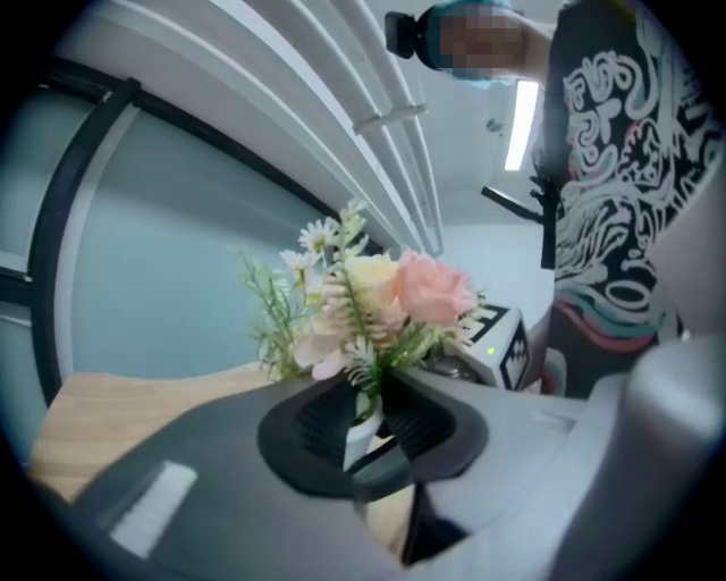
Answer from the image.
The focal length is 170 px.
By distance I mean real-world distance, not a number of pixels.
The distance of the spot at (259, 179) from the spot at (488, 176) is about 271 centimeters.
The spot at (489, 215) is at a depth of 230 centimeters.
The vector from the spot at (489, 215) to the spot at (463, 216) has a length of 43 centimeters.
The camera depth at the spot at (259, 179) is 82 centimeters.
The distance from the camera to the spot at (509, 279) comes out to 200 centimeters.
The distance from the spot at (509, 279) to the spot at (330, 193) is 253 centimeters.
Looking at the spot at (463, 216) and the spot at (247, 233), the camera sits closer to the spot at (247, 233).
